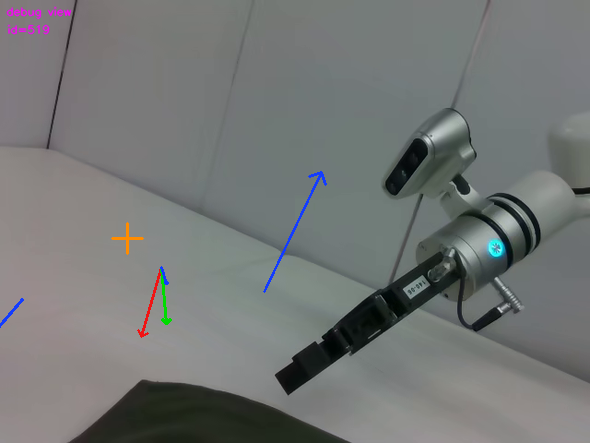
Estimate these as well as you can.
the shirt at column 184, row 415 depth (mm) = 431
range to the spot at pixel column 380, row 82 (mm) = 888
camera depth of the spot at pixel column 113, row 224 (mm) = 829
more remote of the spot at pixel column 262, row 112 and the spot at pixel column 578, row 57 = spot at pixel column 262, row 112
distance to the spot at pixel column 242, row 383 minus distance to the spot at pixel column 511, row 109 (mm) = -308
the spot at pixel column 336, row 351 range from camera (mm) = 425
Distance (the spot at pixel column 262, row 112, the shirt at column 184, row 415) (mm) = 651
